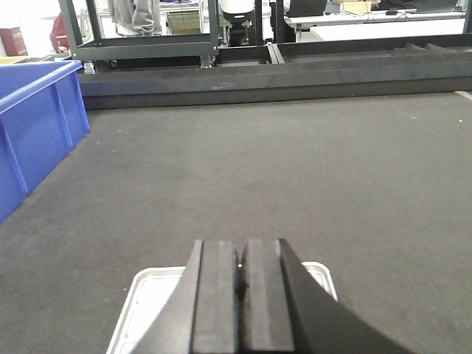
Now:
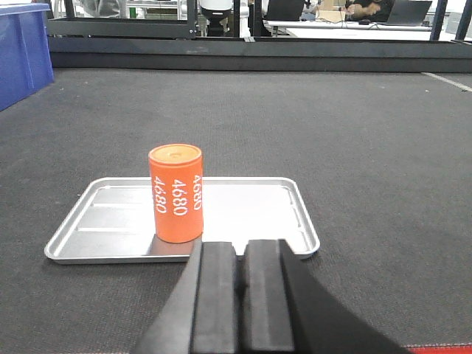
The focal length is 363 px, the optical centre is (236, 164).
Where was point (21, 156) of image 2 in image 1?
[69, 238]
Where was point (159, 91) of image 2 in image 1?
[189, 137]
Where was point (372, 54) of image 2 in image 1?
[401, 77]
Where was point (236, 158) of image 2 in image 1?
[268, 231]
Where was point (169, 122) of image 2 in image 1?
[201, 182]
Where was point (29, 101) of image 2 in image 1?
[69, 160]
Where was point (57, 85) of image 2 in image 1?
[93, 136]
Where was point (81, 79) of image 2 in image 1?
[115, 125]
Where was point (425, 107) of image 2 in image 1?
[459, 145]
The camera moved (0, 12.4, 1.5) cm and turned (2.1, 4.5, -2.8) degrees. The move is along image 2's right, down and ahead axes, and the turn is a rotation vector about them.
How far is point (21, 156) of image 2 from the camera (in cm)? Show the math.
Match in image 1: (69, 238)
Lens distortion: small
Corrected for the turn = (69, 238) rotated by (-2.1, -4.5, 2.8) degrees = (28, 246)
Disparity in y = 246 − 156 = 90 px
Pixels from centre = 246 − 164 = 82 px
Depth = (focal length × move down − pixels from centre × move ahead) / disparity = (363 × 12.4 − 82 × 1.5) / 90 = (4501.2 − 123) / 90 = 4378.2 / 90 = 48.6 cm
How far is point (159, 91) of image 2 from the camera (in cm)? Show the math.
Match in image 1: (189, 137)
Lens distortion: small
Corrected for the turn = (189, 137) rotated by (-2.1, -4.5, 2.8) degrees = (161, 147)
Disparity in y = 147 − 91 = 56 px
Pixels from centre = 147 − 164 = -17 px
Depth = (focal length × move down − pixels from centre × move ahead) / disparity = (363 × 12.4 − (-17) × 1.5) / 56 = (4501.2 − (-25.5)) / 56 = 4526.7 / 56 = 80.8 cm
